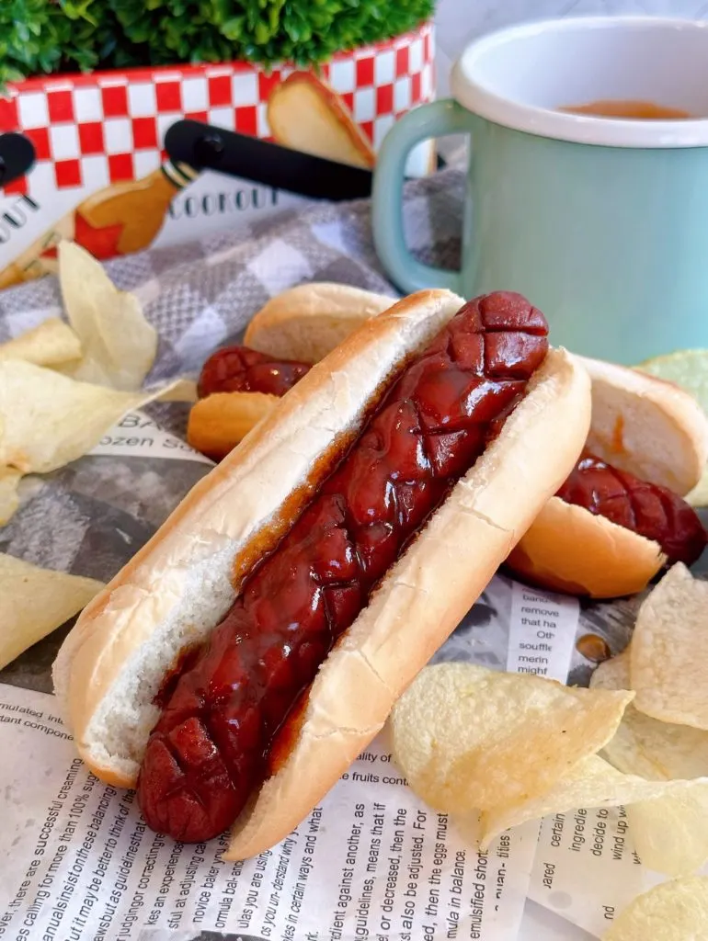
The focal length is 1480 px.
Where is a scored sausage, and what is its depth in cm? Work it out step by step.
Location: (329, 567)
Endpoints: (149, 823), (521, 300)
Span in the image = sqrt((521 - 149)^2 + (823 - 300)^2) = 642 px
True span ≈ 13.1 cm
Depth = focal length * true span / span in the image = 1480 * 13.1 / 642 = 30.2 cm
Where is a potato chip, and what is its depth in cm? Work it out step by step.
Location: (496, 733)
Endpoints: (393, 746), (621, 718)
Span in the image = sqrt((621 - 393)^2 + (746 - 718)^2) = 230 px
True span ≈ 4.8 cm
Depth = focal length * true span / span in the image = 1480 * 4.8 / 230 = 30.9 cm
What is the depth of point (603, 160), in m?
0.392
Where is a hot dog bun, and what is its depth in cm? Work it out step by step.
Location: (256, 521)
Endpoints: (86, 761), (562, 352)
Span in the image = sqrt((562 - 86)^2 + (761 - 352)^2) = 628 px
True span ≈ 12.9 cm
Depth = focal length * true span / span in the image = 1480 * 12.9 / 628 = 30.4 cm
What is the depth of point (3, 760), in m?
0.310
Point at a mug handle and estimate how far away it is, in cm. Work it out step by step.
Location: (393, 195)
Endpoints: (401, 289), (422, 105)
Span in the image = sqrt((422 - 401)^2 + (289 - 105)^2) = 185 px
True span ≈ 5.8 cm
Depth = focal length * true span / span in the image = 1480 * 5.8 / 185 = 46.4 cm
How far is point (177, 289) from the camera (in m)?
0.457
